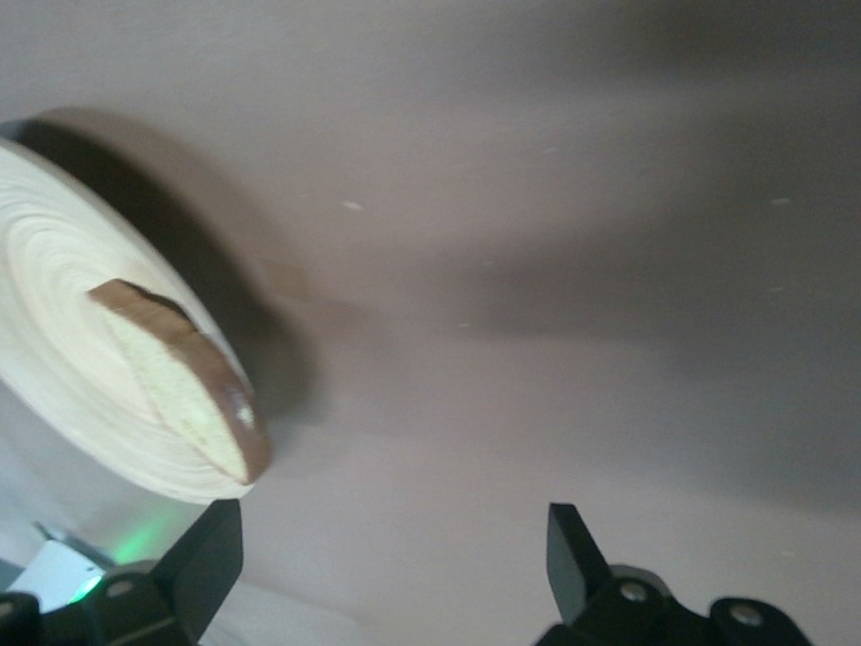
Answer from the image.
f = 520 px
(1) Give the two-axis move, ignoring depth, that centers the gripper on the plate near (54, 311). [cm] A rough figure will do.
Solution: 27 to the left, 4 up
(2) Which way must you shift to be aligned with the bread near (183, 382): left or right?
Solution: left
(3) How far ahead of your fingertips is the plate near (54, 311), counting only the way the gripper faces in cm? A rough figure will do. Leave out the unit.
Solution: 23
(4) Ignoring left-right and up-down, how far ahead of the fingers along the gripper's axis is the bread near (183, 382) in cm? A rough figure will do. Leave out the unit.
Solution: 13
